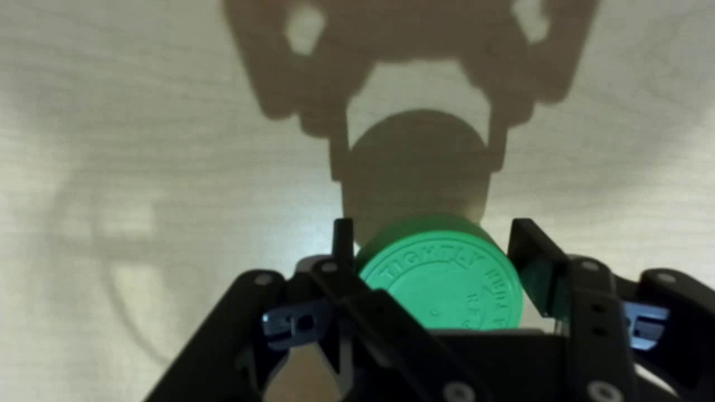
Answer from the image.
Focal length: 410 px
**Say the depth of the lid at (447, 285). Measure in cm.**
The camera is 14.9 cm from the lid at (447, 285).

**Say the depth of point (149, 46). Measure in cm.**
The camera is 16.1 cm from point (149, 46).

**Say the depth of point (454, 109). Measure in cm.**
The camera is 17.9 cm from point (454, 109).

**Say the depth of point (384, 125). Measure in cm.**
The camera is 18.0 cm from point (384, 125).

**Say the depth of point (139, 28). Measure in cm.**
The camera is 15.8 cm from point (139, 28).

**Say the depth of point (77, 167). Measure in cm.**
The camera is 17.8 cm from point (77, 167).

